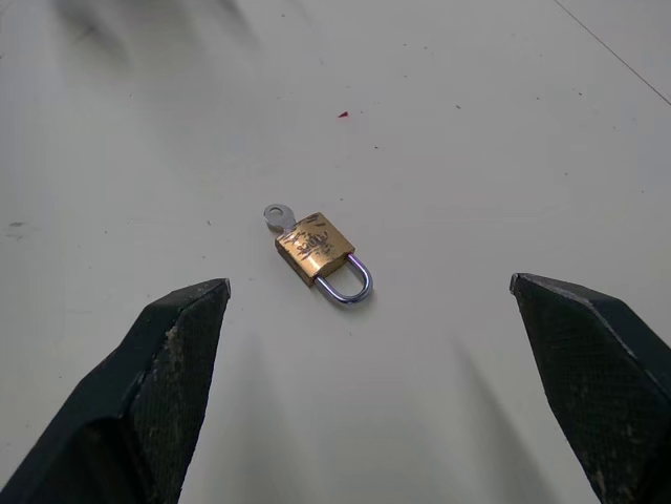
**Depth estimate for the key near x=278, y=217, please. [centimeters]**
Around 18.0 cm.

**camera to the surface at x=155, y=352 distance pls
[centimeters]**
Around 6.5 cm.

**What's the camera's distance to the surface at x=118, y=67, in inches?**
Around 8.5 in.

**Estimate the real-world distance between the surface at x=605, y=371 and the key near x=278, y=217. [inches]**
Around 5.3 in.

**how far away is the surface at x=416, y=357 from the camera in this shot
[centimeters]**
Around 15.5 cm.

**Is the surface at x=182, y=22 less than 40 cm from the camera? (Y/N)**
Y.

